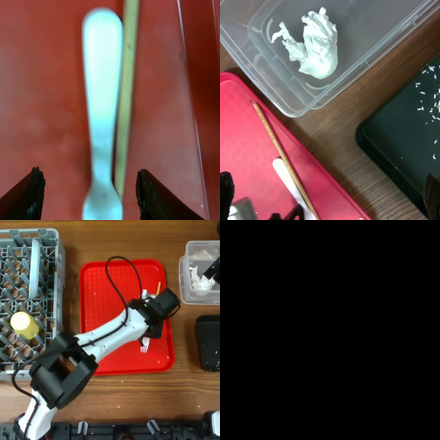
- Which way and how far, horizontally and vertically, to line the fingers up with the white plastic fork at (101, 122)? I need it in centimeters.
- 0.7 centimetres right and 1.4 centimetres up
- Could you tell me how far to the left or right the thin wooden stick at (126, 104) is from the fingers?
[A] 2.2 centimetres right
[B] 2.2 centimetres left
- [A]
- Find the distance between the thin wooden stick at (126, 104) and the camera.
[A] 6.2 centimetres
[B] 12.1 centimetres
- [B]
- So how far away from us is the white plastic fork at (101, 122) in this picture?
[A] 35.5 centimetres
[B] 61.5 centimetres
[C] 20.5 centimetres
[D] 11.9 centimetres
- [D]
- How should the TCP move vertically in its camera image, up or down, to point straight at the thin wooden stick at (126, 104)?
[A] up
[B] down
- [A]
